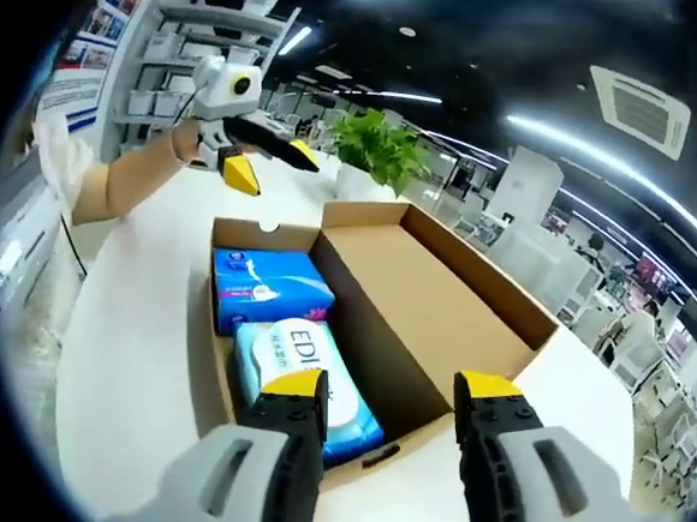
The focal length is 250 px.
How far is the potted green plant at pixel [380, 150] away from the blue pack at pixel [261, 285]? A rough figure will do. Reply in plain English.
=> ~612 mm
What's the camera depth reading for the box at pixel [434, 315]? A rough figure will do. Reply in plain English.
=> I'd say 248 mm.
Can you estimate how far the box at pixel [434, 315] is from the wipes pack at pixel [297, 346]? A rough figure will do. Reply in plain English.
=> Straight line: 141 mm.
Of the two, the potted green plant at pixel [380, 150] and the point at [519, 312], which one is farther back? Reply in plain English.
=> The potted green plant at pixel [380, 150] is deeper.
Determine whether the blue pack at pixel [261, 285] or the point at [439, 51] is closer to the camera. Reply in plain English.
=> Looks like the blue pack at pixel [261, 285].
